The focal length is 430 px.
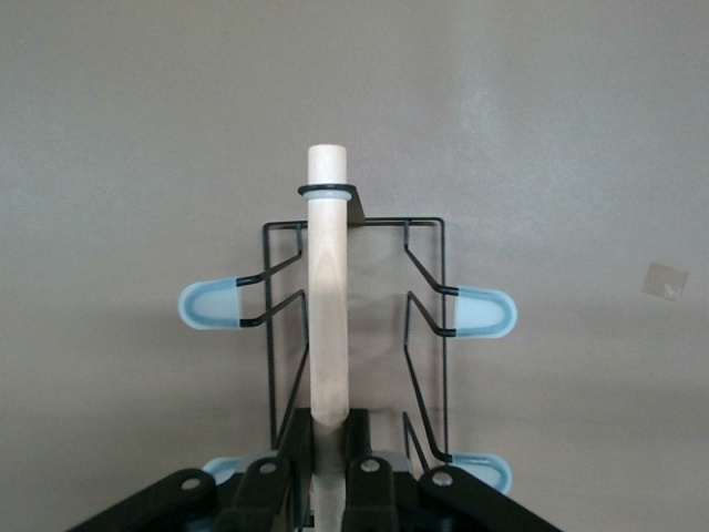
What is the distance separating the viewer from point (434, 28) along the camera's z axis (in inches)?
12.40

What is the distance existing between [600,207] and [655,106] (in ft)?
0.271

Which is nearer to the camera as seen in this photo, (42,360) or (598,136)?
(598,136)

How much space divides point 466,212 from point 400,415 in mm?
164

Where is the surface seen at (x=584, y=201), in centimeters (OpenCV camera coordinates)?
(17.0, -5.2, 32.0)

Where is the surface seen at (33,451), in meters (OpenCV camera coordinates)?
(-0.263, 0.147, 0.345)

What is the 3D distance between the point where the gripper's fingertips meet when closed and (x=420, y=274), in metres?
0.181

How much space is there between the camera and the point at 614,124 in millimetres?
316

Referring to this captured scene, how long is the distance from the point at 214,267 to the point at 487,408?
0.781ft

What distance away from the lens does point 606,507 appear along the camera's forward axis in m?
0.333

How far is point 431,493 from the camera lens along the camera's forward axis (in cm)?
10.5

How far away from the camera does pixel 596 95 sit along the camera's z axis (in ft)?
1.032

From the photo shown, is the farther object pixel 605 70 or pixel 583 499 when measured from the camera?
pixel 583 499

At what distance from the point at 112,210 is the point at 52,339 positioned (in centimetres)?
11.5

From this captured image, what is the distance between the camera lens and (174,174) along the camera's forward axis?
0.328 metres

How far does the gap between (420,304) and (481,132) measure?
0.136 meters

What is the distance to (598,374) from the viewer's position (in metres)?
0.327

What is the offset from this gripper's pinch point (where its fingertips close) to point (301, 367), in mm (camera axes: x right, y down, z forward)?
(-33, 12, 166)

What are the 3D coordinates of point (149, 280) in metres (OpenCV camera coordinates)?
(-0.163, 0.008, 0.334)

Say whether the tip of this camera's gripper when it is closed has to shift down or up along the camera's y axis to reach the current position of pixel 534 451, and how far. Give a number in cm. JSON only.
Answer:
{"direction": "down", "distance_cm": 7.9}

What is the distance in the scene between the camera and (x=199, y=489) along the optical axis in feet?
0.351

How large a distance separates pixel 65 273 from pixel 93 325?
4.6cm

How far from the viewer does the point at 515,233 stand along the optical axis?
32.3 cm

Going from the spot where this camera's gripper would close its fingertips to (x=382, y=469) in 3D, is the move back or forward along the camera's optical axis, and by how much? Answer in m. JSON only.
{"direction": "back", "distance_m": 0.048}
